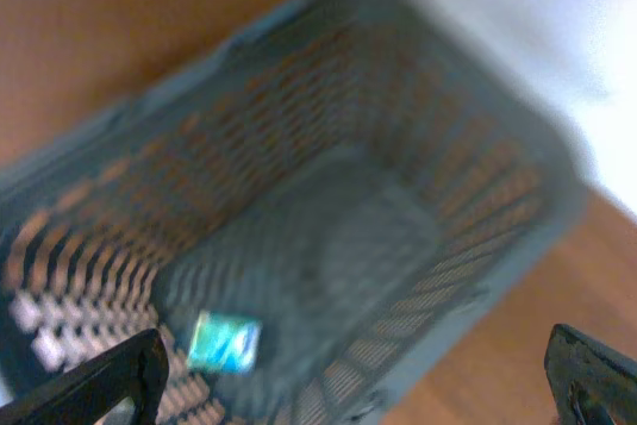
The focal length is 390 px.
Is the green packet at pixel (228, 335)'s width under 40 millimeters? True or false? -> false
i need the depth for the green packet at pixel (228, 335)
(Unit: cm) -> 45.3 centimeters
